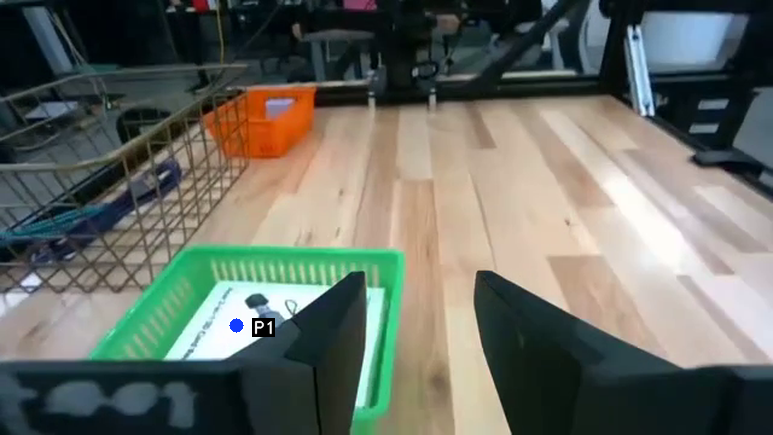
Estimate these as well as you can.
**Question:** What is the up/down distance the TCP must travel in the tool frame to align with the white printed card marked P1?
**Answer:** 3.3 inches down

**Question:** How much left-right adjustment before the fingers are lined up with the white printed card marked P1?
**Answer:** 4.1 inches left

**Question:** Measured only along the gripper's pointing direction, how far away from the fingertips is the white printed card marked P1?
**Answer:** 4.1 inches

